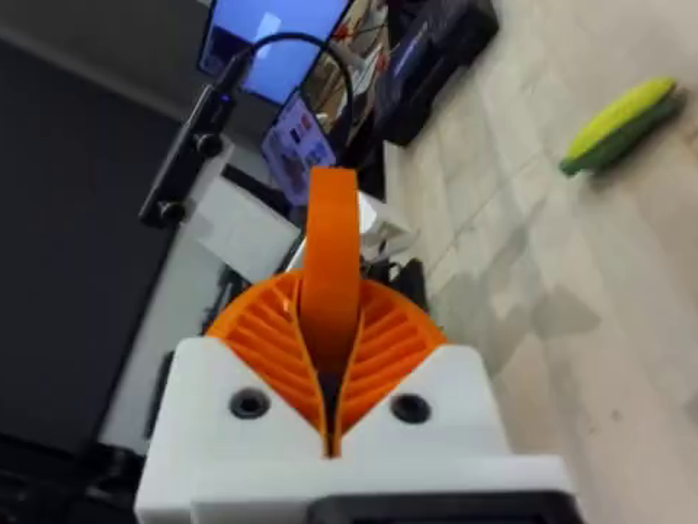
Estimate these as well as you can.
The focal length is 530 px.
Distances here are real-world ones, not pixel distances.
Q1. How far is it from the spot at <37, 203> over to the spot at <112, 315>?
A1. about 0.693 metres

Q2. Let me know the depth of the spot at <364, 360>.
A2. about 0.161 metres

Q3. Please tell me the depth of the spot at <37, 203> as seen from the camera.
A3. about 2.468 metres

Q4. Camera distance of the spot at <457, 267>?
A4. about 0.572 metres

